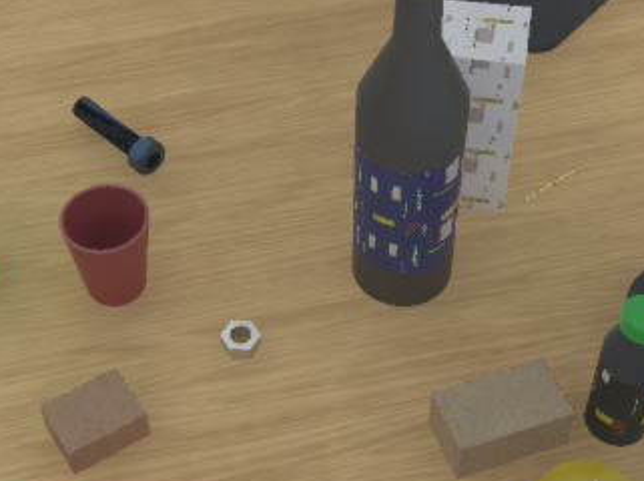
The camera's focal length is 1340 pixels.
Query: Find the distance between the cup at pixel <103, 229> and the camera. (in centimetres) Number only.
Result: 102.3
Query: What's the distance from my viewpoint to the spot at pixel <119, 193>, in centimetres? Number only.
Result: 99.9
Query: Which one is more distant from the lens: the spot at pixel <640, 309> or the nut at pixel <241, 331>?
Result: nut at pixel <241, 331>
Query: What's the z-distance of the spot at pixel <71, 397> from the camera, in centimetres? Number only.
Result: 93.6
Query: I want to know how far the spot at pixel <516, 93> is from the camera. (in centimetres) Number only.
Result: 97.9
